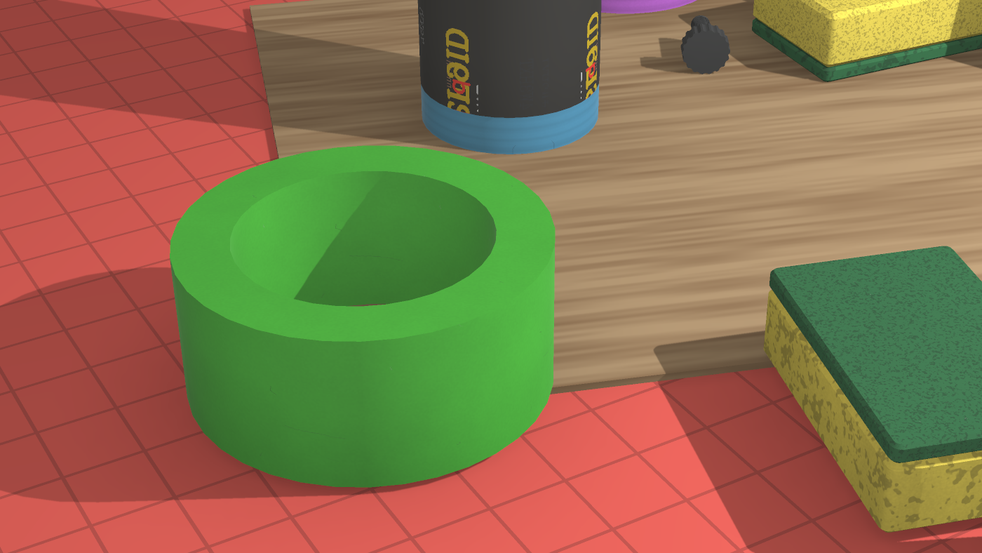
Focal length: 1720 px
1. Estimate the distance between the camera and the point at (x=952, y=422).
Seen from the camera, the point at (x=952, y=422) lies at a depth of 444 mm.
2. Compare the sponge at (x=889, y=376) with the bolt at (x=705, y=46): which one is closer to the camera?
Between the sponge at (x=889, y=376) and the bolt at (x=705, y=46), the one more in the foreground is the sponge.
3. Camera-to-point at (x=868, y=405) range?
The image puts the point at (x=868, y=405) at a depth of 451 mm.
